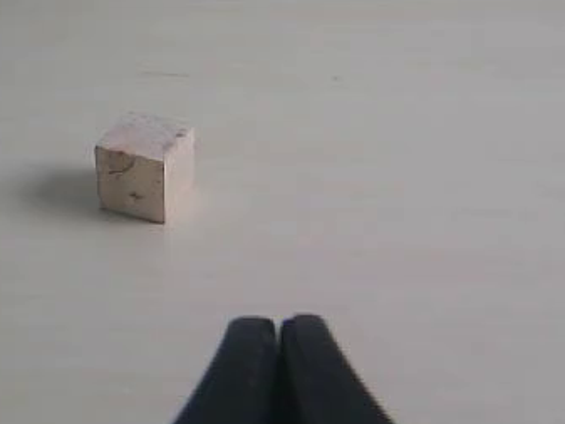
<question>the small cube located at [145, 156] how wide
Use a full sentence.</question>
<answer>For the small cube located at [145, 156], the width is 5.1 cm.</answer>
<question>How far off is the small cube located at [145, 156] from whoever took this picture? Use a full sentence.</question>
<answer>The depth of the small cube located at [145, 156] is 41.7 cm.</answer>
